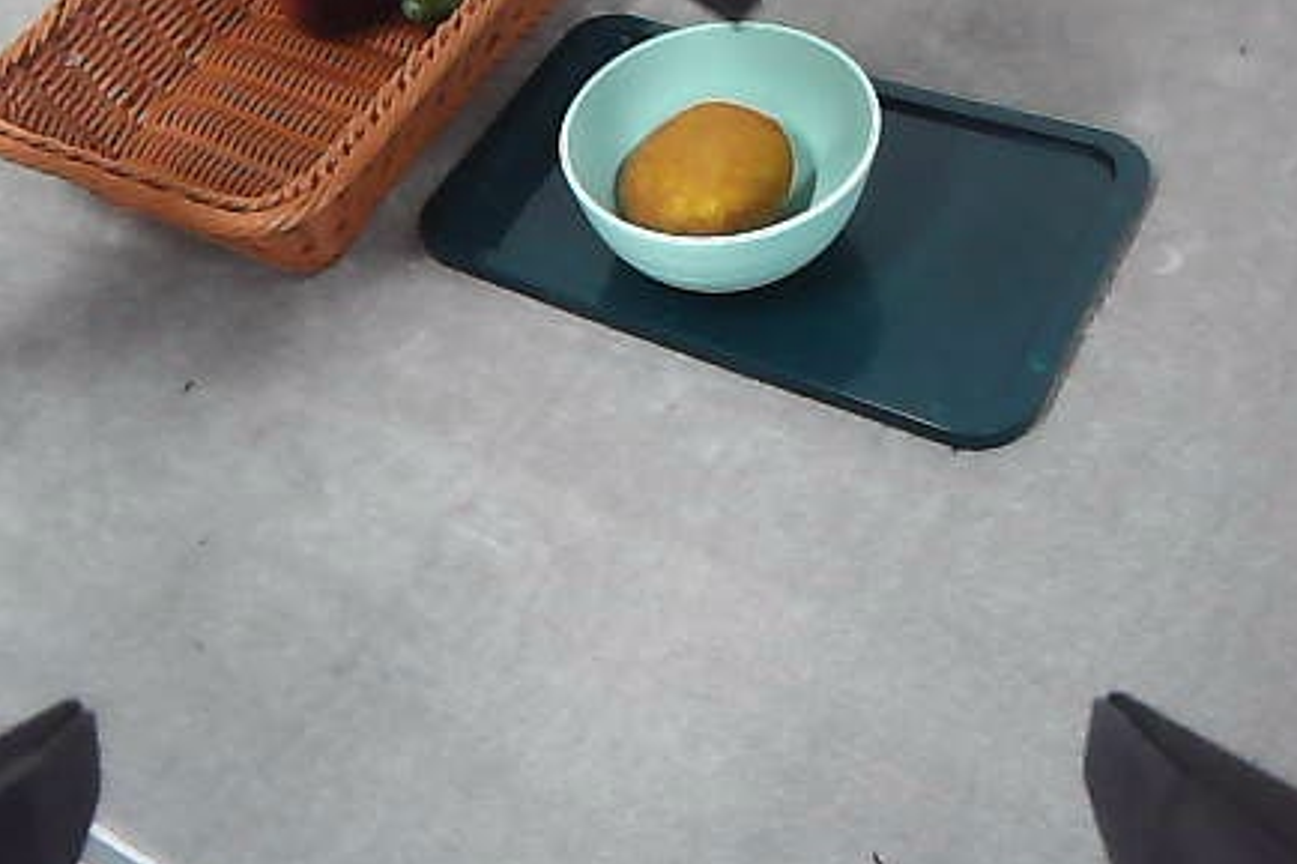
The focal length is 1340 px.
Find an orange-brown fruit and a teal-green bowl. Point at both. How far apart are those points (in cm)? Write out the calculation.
Orange-brown fruit: pixel (706, 168), depth ≈ 51.1 cm
Teal-green bowl: pixel (763, 64), depth ≈ 54.3 cm
Difference across the image ≈ 5.4 cm
Depth difference = 54.3 - 51.1 = 3.2 cm
Straight-line distance = sqrt(difference across the image^2 + depth difference^2) = sqrt(5.4^2 + 3.2^2) = 6.3 cm
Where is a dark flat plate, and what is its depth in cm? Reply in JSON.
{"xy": [987, 273], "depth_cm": 51.6}
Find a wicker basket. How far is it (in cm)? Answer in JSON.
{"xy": [210, 94], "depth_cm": 64.2}
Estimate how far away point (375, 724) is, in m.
0.445
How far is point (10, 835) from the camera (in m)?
0.106
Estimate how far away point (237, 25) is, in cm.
66.9
